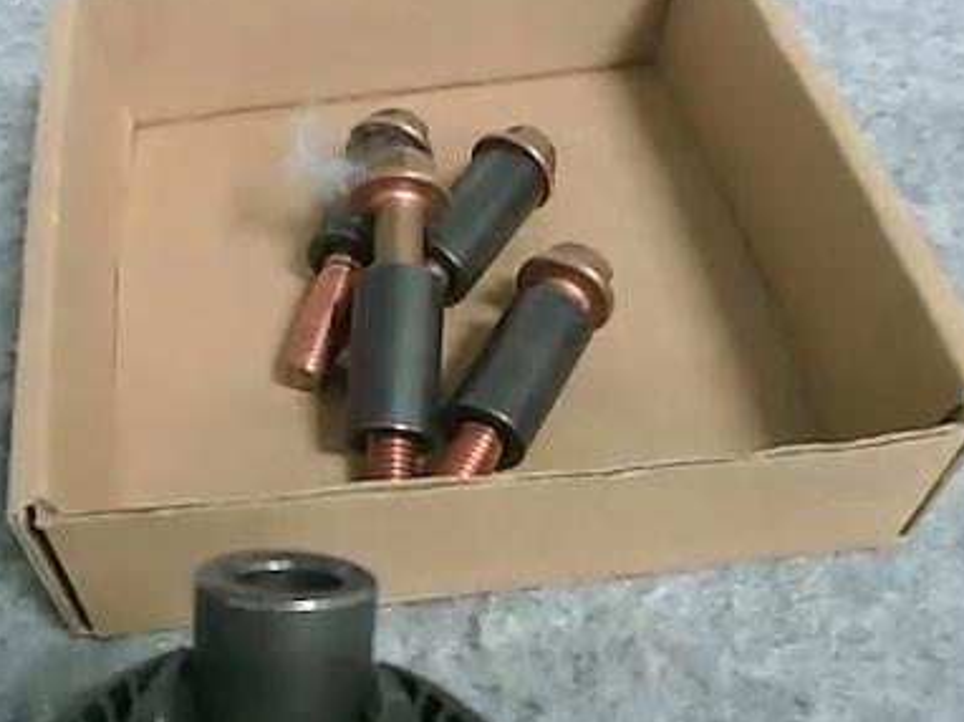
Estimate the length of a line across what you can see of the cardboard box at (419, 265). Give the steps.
True size ≈ 16.0 cm
Edge pixels: (23, 309), (906, 213)
Size in the image = √((906 - 23)² + (309 - 213)²) = 888 px
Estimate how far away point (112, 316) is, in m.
0.25
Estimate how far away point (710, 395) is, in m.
0.23
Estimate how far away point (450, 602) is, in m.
0.21
